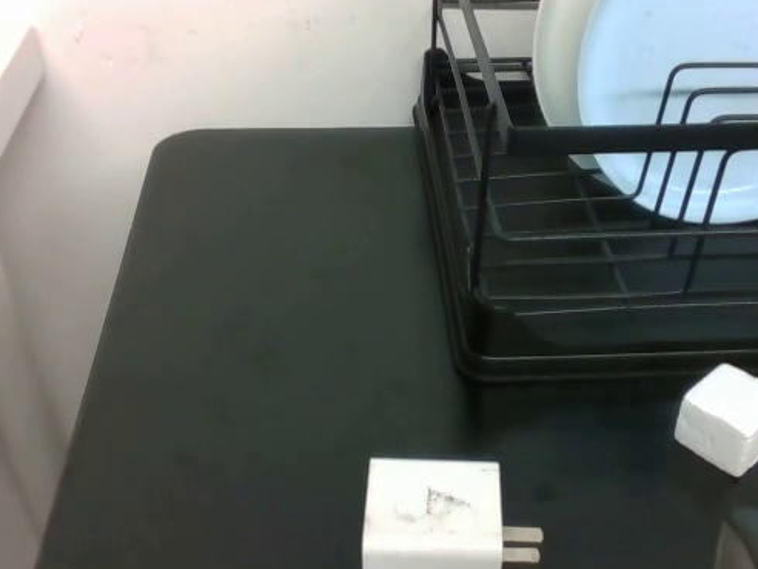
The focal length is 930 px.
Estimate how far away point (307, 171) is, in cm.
65.2
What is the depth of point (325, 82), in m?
0.735
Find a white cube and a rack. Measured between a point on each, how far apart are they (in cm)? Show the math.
White cube: at (729, 415), depth ≈ 41.7 cm
Rack: at (633, 346), depth ≈ 46.9 cm
Gap across the image ≈ 4.3 cm
Depth gap = 46.9 - 41.7 = 5.2 cm
Total distance = √(gap across the image² + depth gap²) = √(4.3² + 5.2²) = 6.7 cm
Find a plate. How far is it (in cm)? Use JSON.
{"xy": [711, 51], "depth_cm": 54.3}
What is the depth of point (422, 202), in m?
0.616
